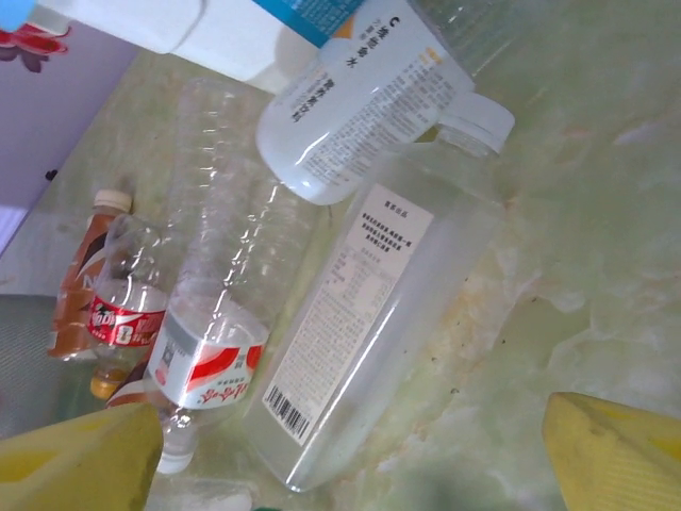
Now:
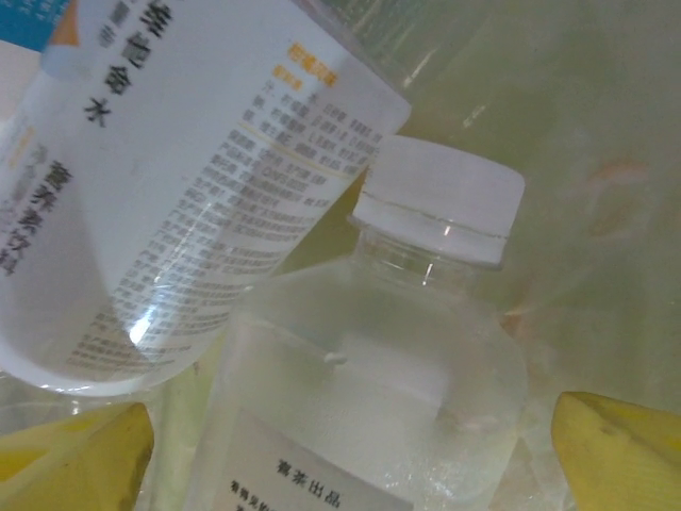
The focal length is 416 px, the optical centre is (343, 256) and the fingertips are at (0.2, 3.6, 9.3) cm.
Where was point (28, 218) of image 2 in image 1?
[311, 100]
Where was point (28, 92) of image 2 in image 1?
[322, 53]
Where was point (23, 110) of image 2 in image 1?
[319, 59]
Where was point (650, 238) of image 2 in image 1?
[584, 166]
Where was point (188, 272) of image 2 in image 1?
[363, 134]
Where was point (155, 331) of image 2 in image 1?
[340, 161]
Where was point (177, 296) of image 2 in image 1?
[355, 145]
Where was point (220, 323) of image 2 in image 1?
[365, 171]
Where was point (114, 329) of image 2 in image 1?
[326, 154]
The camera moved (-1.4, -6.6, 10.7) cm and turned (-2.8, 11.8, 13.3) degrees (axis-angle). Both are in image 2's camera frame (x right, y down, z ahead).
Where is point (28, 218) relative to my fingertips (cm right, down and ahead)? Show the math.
In image 1: (311, 100)
Lens distortion: small
Corrected for the turn = (311, 100) rotated by (2.8, -11.8, -13.3) degrees = (181, 91)
Shift in x = 181 - 28 = 153 px
Pixels from centre = 181 - 343 = -162 px
Depth = (focal length * move right - pixels from centre * move ahead) / shift = (416 * (-1.4) - (-162) * 10.7) / 153 = (-582.4 - (-1733.4)) / 153 = 1151 / 153 = 7.5 cm
Right of the camera = (x - centre x) * depth / focal length = (28 - 343) * 7.5 / 416 = -5.7 cm
Down from the camera = (y - centre y) * depth / focal length = (218 - 256) * 7.5 / 416 = -0.7 cm
From the fingertips = (right, down, depth) - fingertips = (-5.7, -0.7, 7.5) - (0.2, 3.6, 9.3) = (-5.9, -4.3, -1.8) cm
If I closed now, would that point be between the fingertips? no
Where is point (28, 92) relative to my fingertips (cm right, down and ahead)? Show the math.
In image 1: (322, 53)
Lens distortion: small
Corrected for the turn = (322, 53) rotated by (2.8, -11.8, -13.3) degrees = (180, 39)
Shift in x = 180 - 28 = 152 px
Pixels from centre = 180 - 343 = -163 px
Depth = (focal length * move right - pixels from centre * move ahead) / shift = (416 * (-1.4) - (-163) * 10.7) / 152 = (-582.4 - (-1744.1)) / 152 = 1161.7 / 152 = 7.6 cm
Right of the camera ≈ -5.9 cm
Down from the camera ≈ -3.1 cm
From the fingertips = (right, down, depth) - fingertips = (-5.9, -3.1, 7.6) - (0.2, 3.6, 9.3) = (-6.1, -6.7, -1.7) cm
If I closed now, would that point be between the fingertips? no
